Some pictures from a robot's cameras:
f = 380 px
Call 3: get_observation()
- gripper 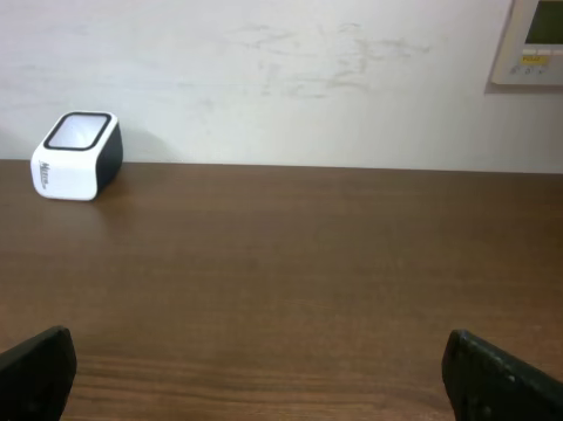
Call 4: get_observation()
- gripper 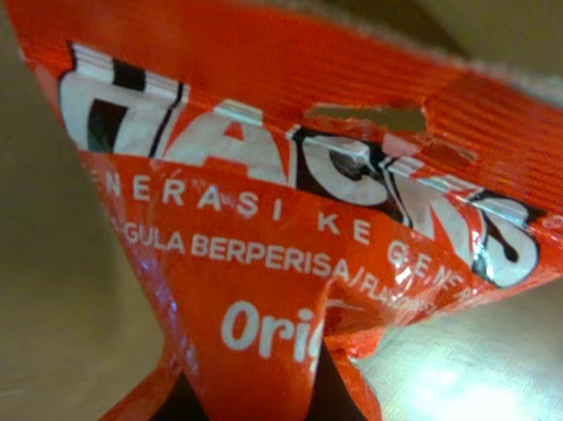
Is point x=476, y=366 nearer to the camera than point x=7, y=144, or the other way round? point x=7, y=144
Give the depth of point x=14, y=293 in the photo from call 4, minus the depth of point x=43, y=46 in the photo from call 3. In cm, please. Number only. -28.6
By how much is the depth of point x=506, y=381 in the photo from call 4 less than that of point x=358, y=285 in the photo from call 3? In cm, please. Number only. 8.0
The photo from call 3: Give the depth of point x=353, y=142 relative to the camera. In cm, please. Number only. 60.5
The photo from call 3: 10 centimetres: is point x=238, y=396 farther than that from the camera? Yes.
